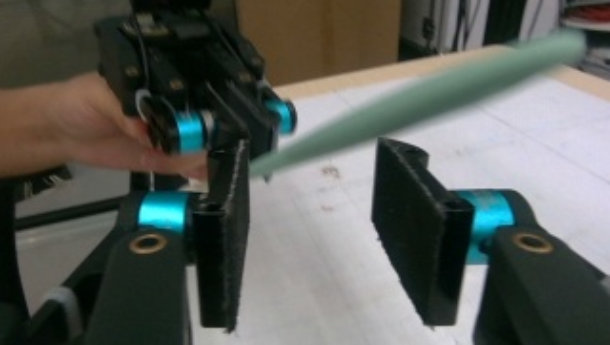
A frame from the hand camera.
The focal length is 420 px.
So how far away from us is the surface at (x=458, y=61) in this picture in metres? No need to be exact. Tell me briefly. Maybe 0.67 m.
How far off is the surface at (x=389, y=14) from whoever took this picture in metres? No need to be exact. Tell me briefly. Looks like 1.96 m.
Is the surface at (x=473, y=290) or is the surface at (x=92, y=210) the farther one from the camera? Tell me briefly. The surface at (x=92, y=210) is deeper.
Need depth of the surface at (x=300, y=298) from the camera. Measure in metres. No need to be exact. Tell me briefly. Looks like 0.28 m.
Give me the range from the camera to the surface at (x=559, y=98). Measure in metres. No need to be exact. Tell me briefly. I'd estimate 0.50 m.
What distance is the surface at (x=29, y=210) from the camera at in metres? No need to be exact. Tell me briefly. 1.49 m from the camera.
Can you measure the surface at (x=559, y=98) to the surface at (x=473, y=290) in metres? No need to be exact. Tell me briefly. Looks like 0.34 m.
how far apart the surface at (x=300, y=298) and the surface at (x=458, y=61)
Measure in metres. No need to be exact. Tell me briefly. Just about 0.53 m.
